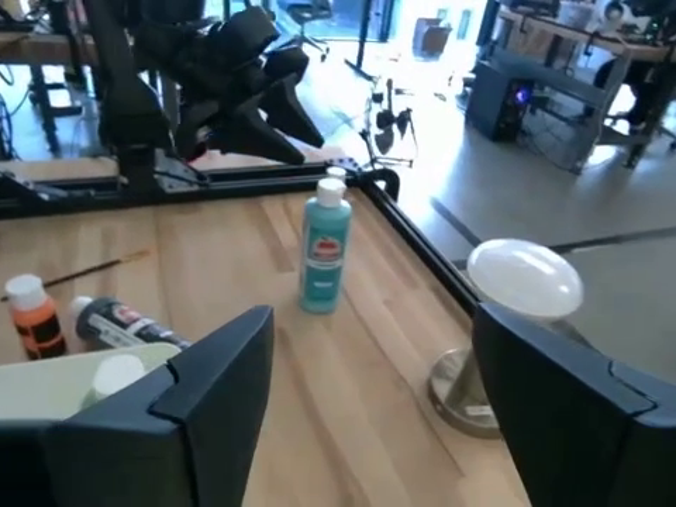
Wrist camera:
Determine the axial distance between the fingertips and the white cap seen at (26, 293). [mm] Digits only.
257
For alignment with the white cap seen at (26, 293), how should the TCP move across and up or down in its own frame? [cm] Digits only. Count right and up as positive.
(-28.2, -11.8)
